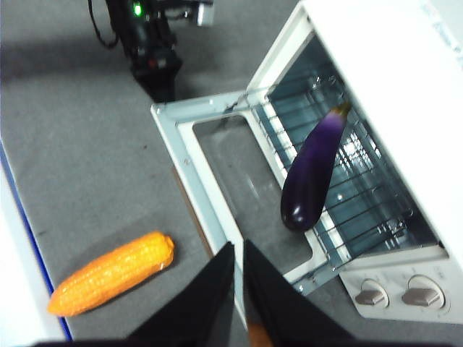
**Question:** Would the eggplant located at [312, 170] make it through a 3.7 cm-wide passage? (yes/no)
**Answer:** no

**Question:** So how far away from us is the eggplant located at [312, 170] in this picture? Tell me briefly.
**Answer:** The eggplant located at [312, 170] sits 0.381 m from the camera.

